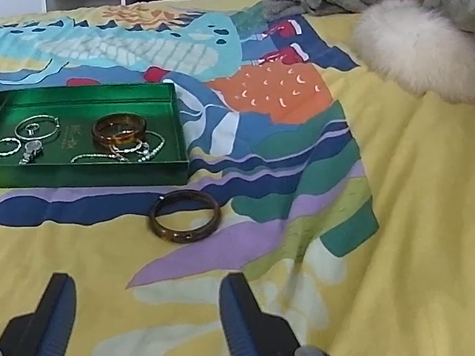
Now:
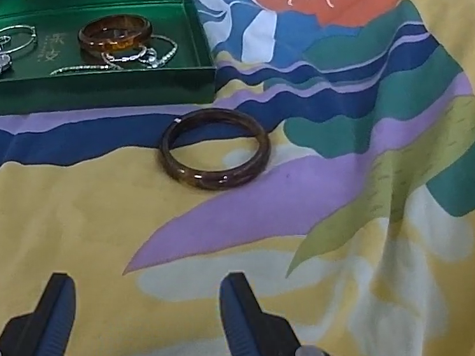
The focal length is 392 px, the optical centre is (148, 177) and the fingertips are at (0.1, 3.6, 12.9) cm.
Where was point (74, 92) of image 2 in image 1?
[90, 174]
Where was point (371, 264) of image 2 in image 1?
[277, 286]
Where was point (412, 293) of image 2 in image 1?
[300, 303]
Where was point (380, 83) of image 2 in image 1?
[305, 169]
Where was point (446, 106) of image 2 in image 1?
[344, 185]
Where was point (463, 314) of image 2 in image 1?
[336, 316]
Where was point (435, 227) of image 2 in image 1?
[324, 264]
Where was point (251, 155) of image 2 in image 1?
[207, 220]
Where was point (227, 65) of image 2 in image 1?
[198, 158]
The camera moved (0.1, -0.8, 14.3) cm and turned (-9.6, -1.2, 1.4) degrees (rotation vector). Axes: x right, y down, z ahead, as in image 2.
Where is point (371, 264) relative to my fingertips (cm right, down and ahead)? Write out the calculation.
In image 1: (277, 286)
Lens distortion: too large to triangulate
Estimated depth: about 17.8 cm
Right of the camera: about 11.7 cm
Down from the camera: about 4.6 cm
Offset = (right, down, depth) - fingertips = (11.7, 4.6, 17.8) - (0.1, 3.6, 12.9) = (11.6, 1.0, 4.9) cm
Would the fingertips close on that exact spot? no
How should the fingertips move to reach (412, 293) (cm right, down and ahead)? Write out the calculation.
In image 1: (300, 303)
Lens distortion: too large to triangulate
Estimated depth: about 15.8 cm
Right of the camera: about 13.3 cm
Down from the camera: about 5.8 cm
Offset = (right, down, depth) - fingertips = (13.3, 5.8, 15.8) - (0.1, 3.6, 12.9) = (13.2, 2.2, 2.9) cm
Would the fingertips close on that exact spot? no
